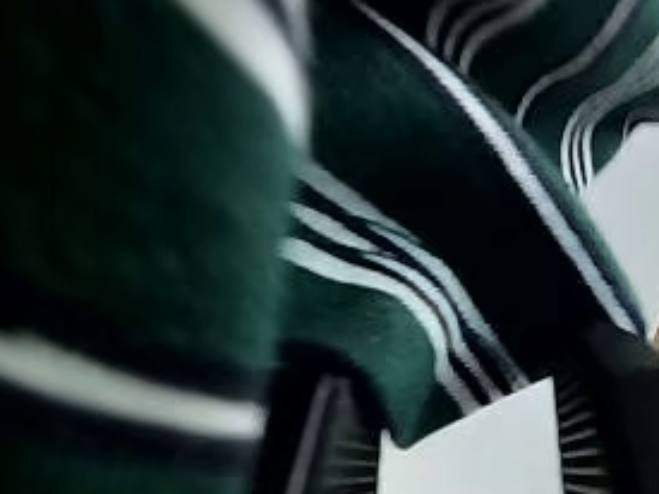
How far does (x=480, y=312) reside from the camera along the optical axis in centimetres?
8.5

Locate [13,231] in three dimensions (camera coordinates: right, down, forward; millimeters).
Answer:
(-23, -1, 60)

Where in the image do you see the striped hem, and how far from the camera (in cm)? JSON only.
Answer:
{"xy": [437, 322], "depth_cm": 8.3}

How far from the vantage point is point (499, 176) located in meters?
0.078

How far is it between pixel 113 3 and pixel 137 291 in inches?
0.84

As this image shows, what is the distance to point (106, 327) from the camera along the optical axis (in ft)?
0.204

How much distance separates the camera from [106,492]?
0.214ft

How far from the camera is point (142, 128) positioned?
0.060m

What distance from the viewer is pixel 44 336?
0.202 feet

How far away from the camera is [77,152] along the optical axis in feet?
0.195

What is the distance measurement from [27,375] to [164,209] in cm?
1.6

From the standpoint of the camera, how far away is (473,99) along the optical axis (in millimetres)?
76

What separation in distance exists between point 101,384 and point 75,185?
0.016 metres

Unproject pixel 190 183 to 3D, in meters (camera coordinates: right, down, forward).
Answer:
(-0.011, -0.005, 0.061)
